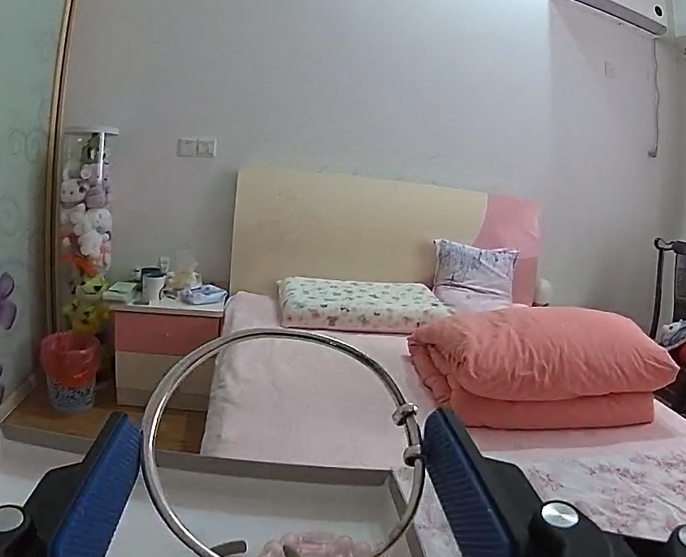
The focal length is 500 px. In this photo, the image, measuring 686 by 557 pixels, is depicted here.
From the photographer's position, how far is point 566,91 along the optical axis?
7.823 feet

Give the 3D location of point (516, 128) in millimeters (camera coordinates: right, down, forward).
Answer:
(894, -755, 2370)

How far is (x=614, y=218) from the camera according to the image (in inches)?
100.52

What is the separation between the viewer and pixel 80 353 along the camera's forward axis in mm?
1758

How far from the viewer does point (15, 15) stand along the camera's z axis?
1.401m

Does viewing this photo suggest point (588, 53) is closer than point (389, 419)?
No

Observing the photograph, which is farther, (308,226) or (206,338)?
(308,226)

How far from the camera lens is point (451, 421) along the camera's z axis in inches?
4.18

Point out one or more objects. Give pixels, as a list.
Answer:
- large silver bangle (284, 451)

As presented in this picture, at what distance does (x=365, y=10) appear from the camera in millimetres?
2151

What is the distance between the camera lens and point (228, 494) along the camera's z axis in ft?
1.122

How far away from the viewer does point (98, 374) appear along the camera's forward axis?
1.950 meters

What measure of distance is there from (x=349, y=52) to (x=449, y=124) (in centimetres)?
58.1

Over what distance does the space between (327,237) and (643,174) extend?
6.370 ft

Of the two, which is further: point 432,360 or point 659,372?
point 432,360

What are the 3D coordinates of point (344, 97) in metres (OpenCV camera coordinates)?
(0.019, -0.830, 2.209)

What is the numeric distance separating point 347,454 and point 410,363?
0.613 metres

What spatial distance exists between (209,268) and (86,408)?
839 millimetres
